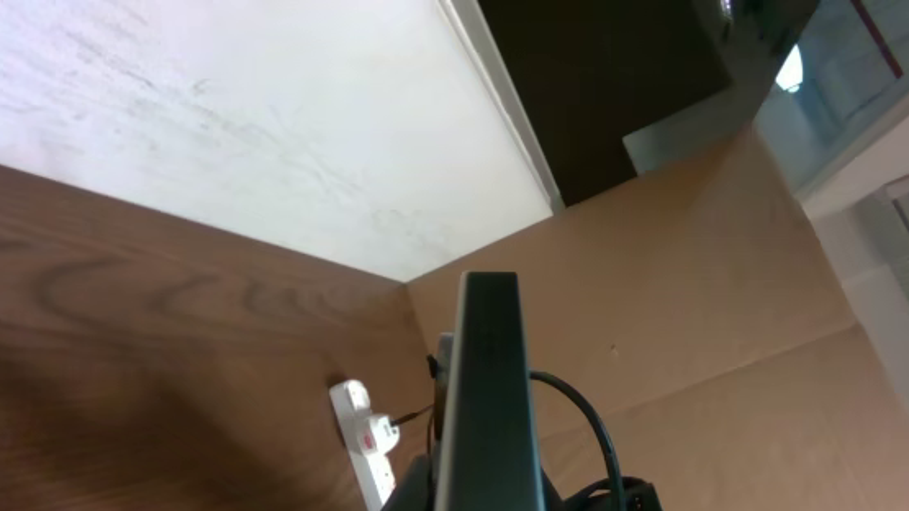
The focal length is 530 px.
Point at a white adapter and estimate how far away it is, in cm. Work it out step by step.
Pixel: (367, 431)
Opposite edges: (350, 453), (398, 436)
Span in pixels = sqrt((398 - 350)^2 + (453 - 436)^2) = 51 px
Real span: about 6.6 cm
Distance = focal length * real span / span in pixels = 530 * 6.6 / 51 = 68.6 cm
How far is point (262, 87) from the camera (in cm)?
44.0
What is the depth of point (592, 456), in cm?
103.3
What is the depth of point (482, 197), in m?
0.862
